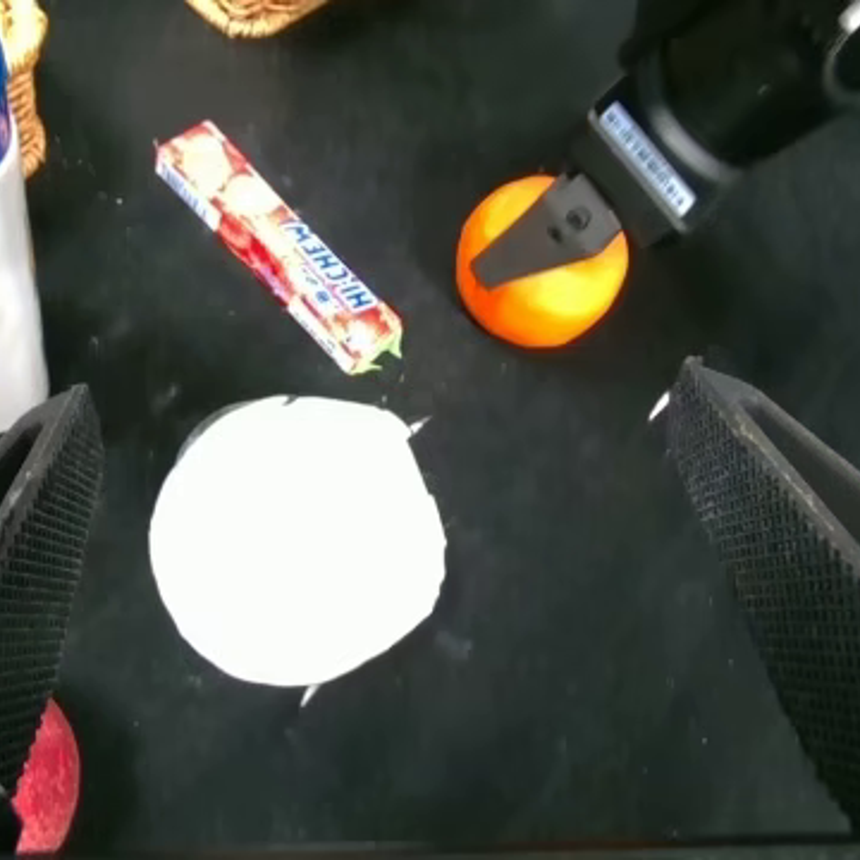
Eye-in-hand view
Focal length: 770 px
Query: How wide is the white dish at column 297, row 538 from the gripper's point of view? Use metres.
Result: 0.103 metres
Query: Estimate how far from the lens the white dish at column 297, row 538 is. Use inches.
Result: 10.6 inches
